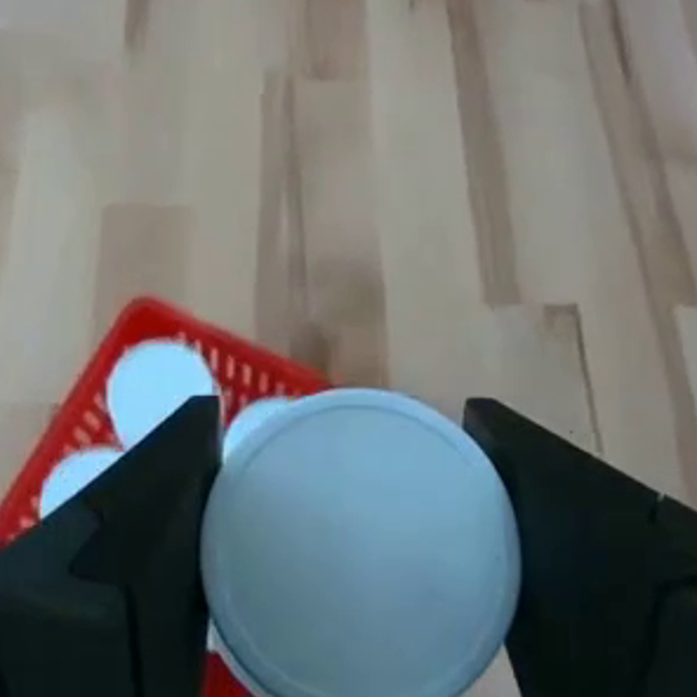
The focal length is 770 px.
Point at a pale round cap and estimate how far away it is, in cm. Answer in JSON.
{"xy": [359, 538], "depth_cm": 8.2}
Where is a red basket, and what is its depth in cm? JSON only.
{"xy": [255, 373], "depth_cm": 27.3}
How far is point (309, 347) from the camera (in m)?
0.337
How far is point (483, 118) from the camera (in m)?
0.388
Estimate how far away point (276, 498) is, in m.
0.084
